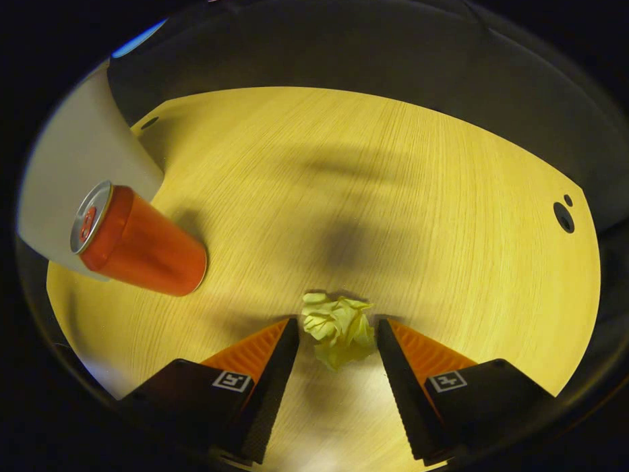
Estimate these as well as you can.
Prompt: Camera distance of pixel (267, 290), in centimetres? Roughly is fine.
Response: 17

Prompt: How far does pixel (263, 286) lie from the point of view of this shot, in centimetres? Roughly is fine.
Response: 17

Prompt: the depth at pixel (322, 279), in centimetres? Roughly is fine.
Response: 17

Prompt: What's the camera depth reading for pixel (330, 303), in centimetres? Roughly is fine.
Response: 15

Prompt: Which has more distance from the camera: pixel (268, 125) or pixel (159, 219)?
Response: pixel (268, 125)

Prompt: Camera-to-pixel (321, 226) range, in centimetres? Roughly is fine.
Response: 19

